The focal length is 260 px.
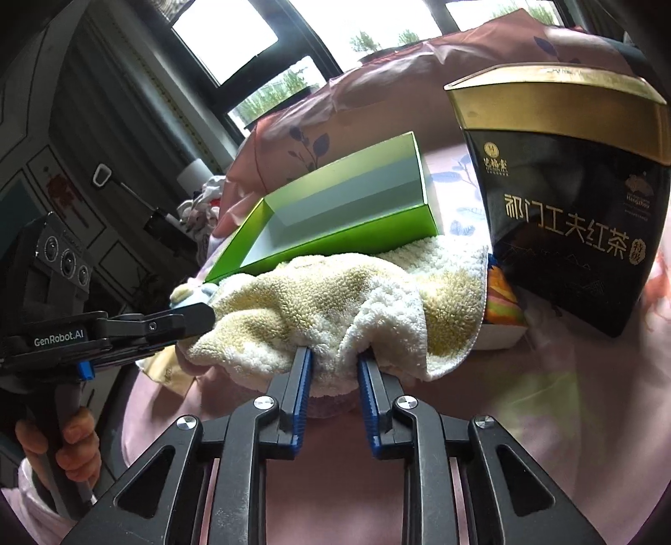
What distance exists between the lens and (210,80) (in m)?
0.935

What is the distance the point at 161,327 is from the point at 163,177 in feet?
5.189

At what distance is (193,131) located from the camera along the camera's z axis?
3.550ft

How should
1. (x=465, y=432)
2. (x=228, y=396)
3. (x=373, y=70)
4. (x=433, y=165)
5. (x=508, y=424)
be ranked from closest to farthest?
(x=465, y=432)
(x=508, y=424)
(x=228, y=396)
(x=433, y=165)
(x=373, y=70)

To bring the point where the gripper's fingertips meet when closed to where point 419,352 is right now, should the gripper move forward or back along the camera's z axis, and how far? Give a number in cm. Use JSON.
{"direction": "back", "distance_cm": 2.4}

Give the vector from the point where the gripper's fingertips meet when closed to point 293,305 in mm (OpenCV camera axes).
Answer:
(-21, -27, 0)

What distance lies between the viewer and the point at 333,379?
11.3 cm

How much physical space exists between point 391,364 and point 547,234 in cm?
11.4

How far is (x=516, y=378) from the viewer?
11.9 cm

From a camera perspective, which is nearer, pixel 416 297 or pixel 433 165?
pixel 416 297

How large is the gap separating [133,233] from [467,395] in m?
2.451

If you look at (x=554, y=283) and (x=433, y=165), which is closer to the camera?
(x=554, y=283)

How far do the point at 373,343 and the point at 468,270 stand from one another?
76 mm

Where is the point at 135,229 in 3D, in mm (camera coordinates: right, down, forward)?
(-1666, -490, 1670)

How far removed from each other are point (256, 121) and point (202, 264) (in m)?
0.917

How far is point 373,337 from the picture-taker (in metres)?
0.109

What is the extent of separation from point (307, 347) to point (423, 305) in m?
0.062

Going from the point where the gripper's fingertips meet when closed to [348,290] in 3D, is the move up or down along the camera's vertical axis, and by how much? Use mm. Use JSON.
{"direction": "up", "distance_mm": 35}

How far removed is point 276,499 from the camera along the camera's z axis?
0.436 ft

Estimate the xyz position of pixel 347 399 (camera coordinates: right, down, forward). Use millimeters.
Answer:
(10, 73, 157)

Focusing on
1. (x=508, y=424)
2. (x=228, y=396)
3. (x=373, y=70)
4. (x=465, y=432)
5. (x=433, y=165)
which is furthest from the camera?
(x=373, y=70)

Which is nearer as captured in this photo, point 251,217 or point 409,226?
point 409,226

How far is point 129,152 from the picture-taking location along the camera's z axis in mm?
1090

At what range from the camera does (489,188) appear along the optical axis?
12.6 centimetres

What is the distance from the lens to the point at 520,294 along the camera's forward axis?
0.502ft

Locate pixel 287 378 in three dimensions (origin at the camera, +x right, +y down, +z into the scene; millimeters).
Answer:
(-17, 35, 94)

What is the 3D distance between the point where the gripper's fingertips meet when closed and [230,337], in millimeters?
59
